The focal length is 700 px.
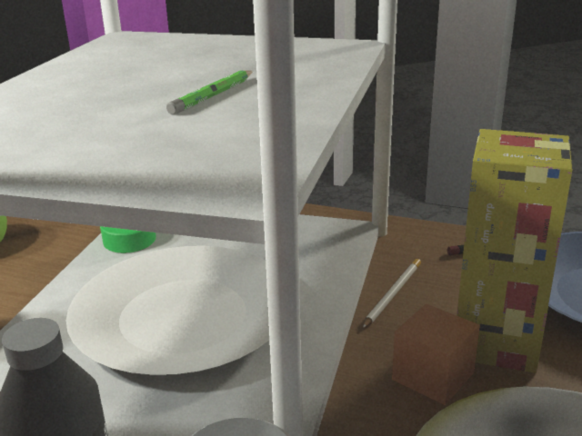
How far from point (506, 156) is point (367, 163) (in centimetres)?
207.7

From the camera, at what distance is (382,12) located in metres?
0.68

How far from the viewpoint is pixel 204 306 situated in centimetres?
64.3

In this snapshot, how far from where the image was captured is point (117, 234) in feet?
2.40

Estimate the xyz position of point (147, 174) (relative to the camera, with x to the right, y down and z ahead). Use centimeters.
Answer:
(-8.5, -2.6, 41.4)

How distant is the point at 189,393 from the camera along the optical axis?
54.5 centimetres

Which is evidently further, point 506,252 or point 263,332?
point 263,332

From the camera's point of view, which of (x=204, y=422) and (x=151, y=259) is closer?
(x=204, y=422)

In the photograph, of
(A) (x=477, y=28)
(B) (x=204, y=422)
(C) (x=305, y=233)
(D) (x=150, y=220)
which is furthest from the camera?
(A) (x=477, y=28)

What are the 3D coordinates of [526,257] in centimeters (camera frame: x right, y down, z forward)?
(18.0, 3.0, 53.2)

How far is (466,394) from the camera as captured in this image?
1.826ft

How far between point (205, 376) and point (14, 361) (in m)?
0.21

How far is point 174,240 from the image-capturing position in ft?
2.51

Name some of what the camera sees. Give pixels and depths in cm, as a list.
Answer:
- box (513,242): 53.0 cm
- pen (392,292): 67.5 cm
- pencil (207,92): 53.5 cm
- plate (173,311): 63.8 cm

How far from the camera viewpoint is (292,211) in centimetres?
34.6

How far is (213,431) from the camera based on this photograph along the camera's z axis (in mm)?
361

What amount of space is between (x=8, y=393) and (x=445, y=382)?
317mm

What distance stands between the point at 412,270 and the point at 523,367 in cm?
16.7
